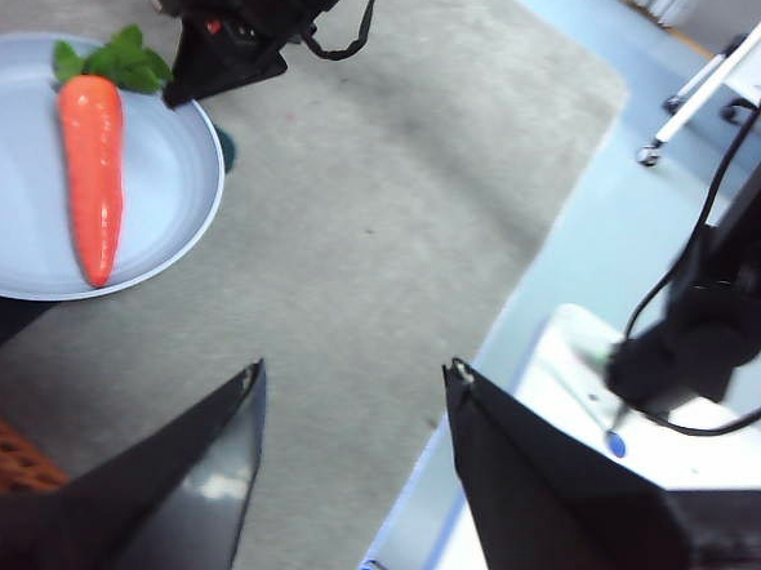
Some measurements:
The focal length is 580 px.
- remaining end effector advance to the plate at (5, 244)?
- About 22.8 cm, forward only.
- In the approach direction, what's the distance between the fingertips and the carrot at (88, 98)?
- Looks like 30.3 cm.
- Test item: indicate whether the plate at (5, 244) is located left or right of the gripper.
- The plate at (5, 244)? left.
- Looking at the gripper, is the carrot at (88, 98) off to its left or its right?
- I'm going with left.
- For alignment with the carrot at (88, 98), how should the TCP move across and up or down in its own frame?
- Shift 18.5 cm to the left and 3.5 cm up.
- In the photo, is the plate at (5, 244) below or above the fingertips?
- The plate at (5, 244) appears above the fingertips in the photo.
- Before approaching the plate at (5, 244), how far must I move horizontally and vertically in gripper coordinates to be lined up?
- To center the plate at (5, 244) on the tool axis, the gripper moves 21.6 cm to the left and 4.5 cm down.
